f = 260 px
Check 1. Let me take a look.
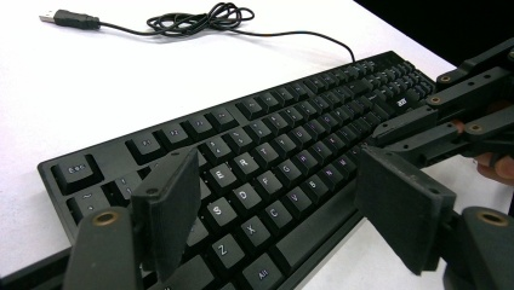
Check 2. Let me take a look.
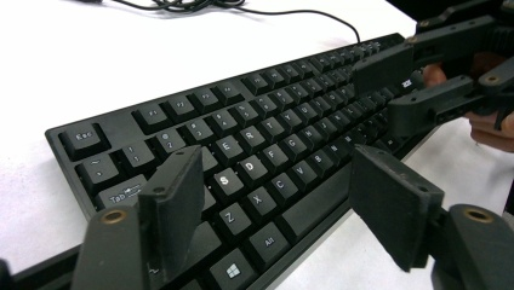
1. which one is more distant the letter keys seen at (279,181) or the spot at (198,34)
The spot at (198,34)
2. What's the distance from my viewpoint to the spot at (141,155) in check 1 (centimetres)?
15.2 cm
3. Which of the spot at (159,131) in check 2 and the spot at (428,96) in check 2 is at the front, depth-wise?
The spot at (428,96) in check 2
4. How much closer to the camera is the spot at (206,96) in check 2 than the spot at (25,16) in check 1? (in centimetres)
5.3 cm
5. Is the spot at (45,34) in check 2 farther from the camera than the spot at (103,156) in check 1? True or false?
True
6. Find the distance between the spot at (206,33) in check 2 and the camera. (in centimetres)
26.6 cm
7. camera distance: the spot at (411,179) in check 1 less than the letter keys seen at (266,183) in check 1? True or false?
True
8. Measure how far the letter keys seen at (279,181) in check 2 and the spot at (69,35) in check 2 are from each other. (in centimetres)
20.2 cm
